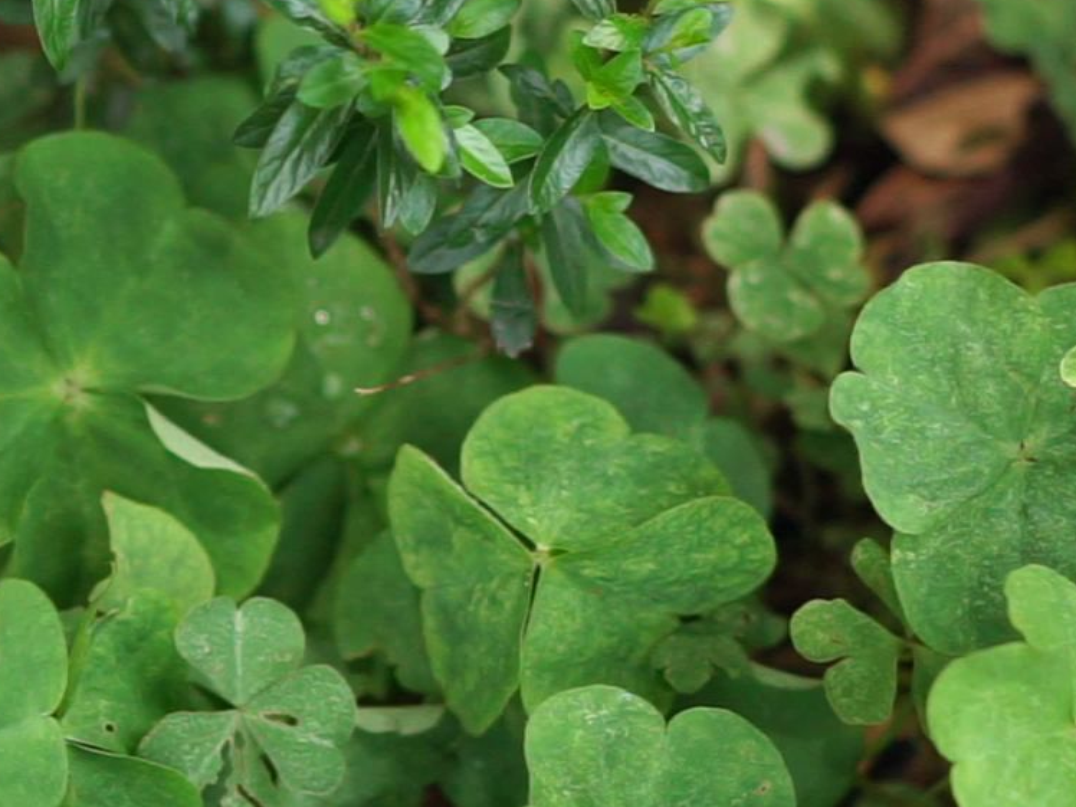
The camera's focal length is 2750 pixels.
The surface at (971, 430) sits 321 millimetres from the camera.
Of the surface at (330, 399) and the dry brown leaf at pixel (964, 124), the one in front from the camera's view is the surface at (330, 399).
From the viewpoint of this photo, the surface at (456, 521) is 332 millimetres away.
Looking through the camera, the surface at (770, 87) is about 437 millimetres away.
